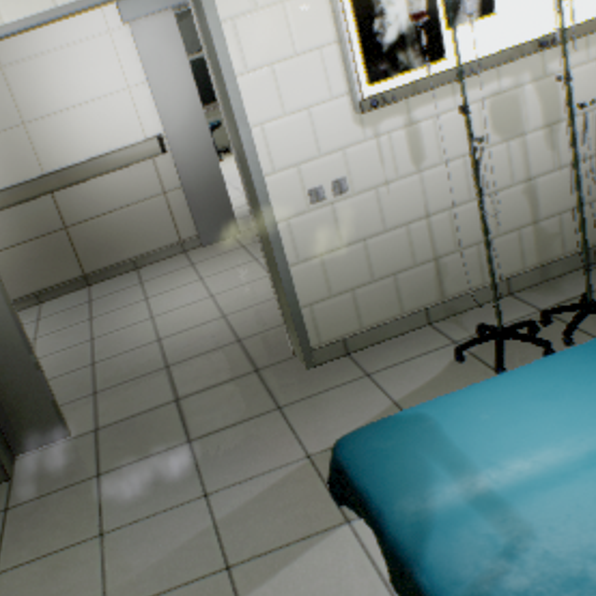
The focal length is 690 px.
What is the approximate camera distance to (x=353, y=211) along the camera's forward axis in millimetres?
3732

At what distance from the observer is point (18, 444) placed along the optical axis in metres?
3.78

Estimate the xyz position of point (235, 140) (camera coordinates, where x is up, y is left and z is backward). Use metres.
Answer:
(0.80, 0.34, -3.58)

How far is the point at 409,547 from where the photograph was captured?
129cm

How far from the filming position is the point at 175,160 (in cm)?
642

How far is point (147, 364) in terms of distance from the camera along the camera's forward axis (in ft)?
14.8

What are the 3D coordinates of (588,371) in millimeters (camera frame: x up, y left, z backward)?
(-173, -651, -1674)

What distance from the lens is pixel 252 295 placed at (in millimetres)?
5192

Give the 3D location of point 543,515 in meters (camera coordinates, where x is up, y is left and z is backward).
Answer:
(-0.39, -0.43, -1.29)

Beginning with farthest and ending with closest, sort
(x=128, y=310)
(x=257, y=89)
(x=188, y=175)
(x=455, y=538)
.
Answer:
(x=188, y=175) > (x=128, y=310) > (x=257, y=89) > (x=455, y=538)

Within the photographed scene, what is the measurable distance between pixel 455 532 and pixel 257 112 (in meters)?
2.57

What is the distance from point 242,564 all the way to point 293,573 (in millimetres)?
221

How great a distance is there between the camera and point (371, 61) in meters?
3.42

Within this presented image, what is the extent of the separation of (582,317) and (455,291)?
73cm

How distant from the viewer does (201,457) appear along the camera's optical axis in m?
3.35

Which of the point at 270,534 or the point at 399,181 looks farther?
the point at 399,181

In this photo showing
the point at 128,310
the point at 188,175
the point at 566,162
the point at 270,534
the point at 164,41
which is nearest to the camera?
the point at 270,534

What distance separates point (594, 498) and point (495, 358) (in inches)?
83.5

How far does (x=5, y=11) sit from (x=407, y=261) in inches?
93.0

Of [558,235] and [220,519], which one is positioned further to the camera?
[558,235]

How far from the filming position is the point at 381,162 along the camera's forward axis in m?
3.70

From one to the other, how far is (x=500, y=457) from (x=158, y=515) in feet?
6.44

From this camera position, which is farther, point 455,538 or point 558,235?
point 558,235
